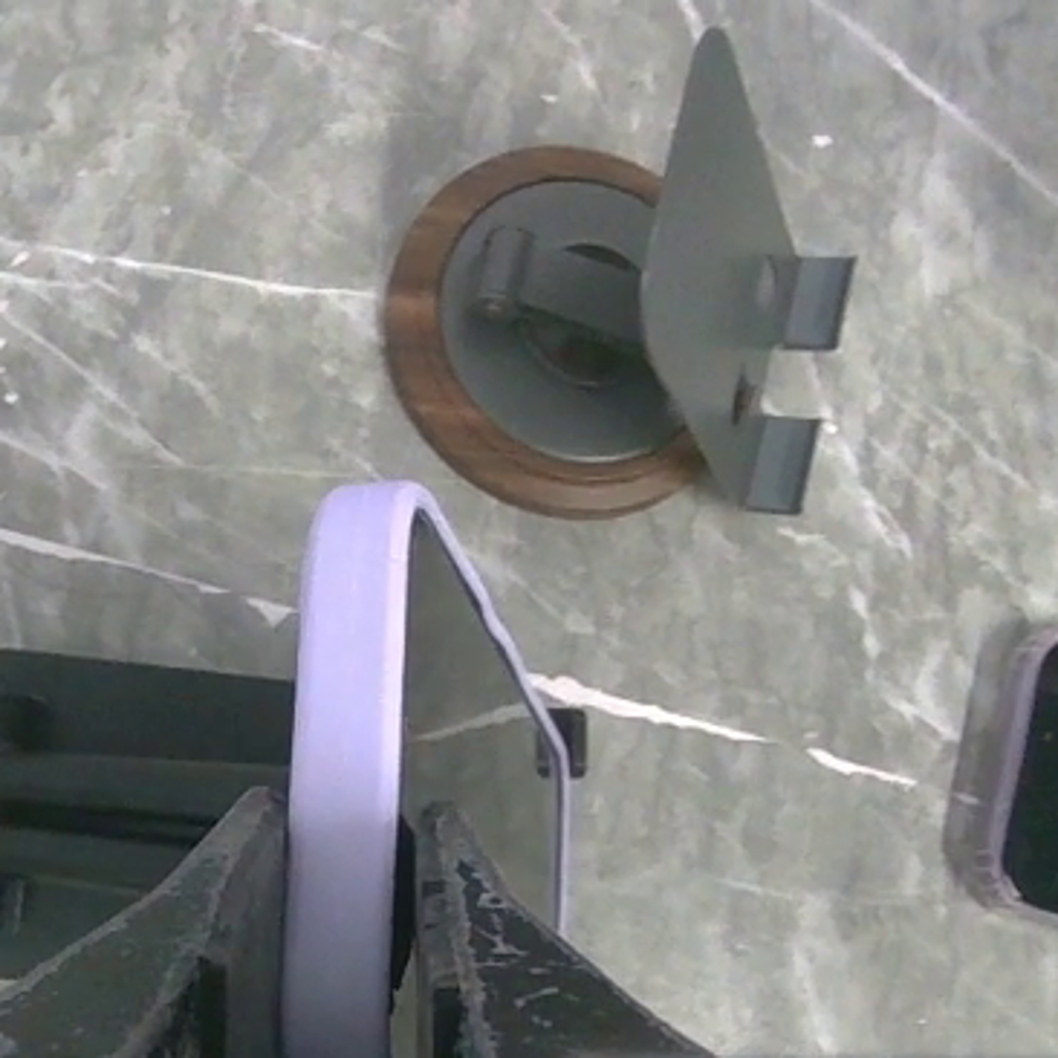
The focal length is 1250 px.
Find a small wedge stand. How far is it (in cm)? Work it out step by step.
Pixel: (605, 293)
Opposite edges: (438, 449), (793, 248)
Span in the image = √((793 − 438)² + (449 − 248)²) = 408 px
Physical span ≈ 9.9 cm
Distance from the camera = focal length × physical span / span in the image = 1250 × 9.9 / 408 = 30.3 cm
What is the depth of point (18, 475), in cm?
28.3
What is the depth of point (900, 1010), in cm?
30.8
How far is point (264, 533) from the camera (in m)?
0.29
